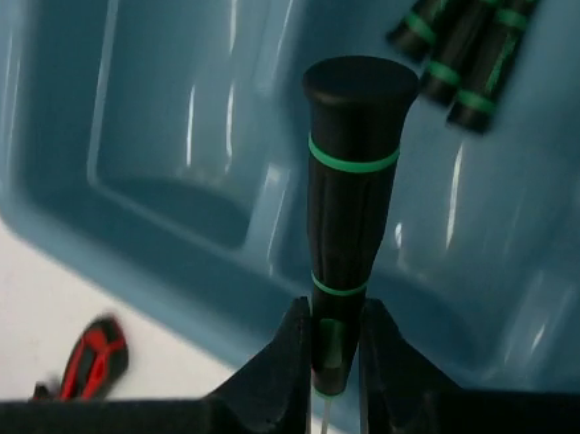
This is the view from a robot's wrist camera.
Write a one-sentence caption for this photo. A dark gripper holds a black screwdriver with green bands above a blue-teal tray.
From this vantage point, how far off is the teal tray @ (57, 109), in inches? Approx. 10.5 inches
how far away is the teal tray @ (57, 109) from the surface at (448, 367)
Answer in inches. Approx. 8.6 inches
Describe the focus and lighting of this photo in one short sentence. The photo is soft and rather dim, with the background blurrier than the object in the middle and some shiny reflections.
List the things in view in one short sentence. In view are a gripper's dark fingers, a held black-and-green screwdriver, similar black-and-green handles, a blue-teal tray, a red-and-black object and a whitish surface.
